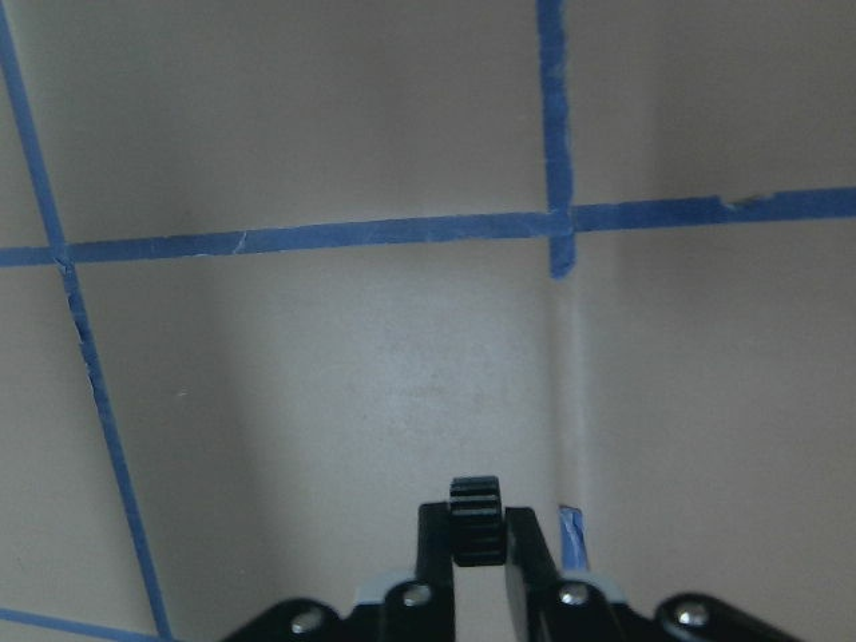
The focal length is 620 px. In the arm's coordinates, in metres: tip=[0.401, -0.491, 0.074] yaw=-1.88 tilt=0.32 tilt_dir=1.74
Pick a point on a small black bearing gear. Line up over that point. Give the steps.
Small black bearing gear: pixel (474, 515)
Spot straight below the gripper: (522, 419)
Error right in the picture ≈ 0.002 m
Error up in the picture ≈ 0.016 m (as if seen from straight overhead; perspective puts the point's pixel below the landing spot)
Picture right, in the arm's axes = (cos(yaw), sin(yaw)) = (cos(-1.88), sin(-1.88)) = (-0.304, -0.953)
Picture up, in the arm's axes = (-sin(yaw), cos(yaw)) = (0.953, -0.304)
Move = error right × picture right + error up × picture up = 0.002 × (-0.304, -0.953) + 0.016 × (0.953, -0.304) = (0.015, -0.007) m
Goal = tip + move = (0.401, -0.491) + (0.015, -0.007) = (0.416, -0.498) m
Distance to move = √(0.015² + (-0.007)²) = 0.017 m
Lined up already (within 0.02 m)? 0.017 < 0.02, so yes
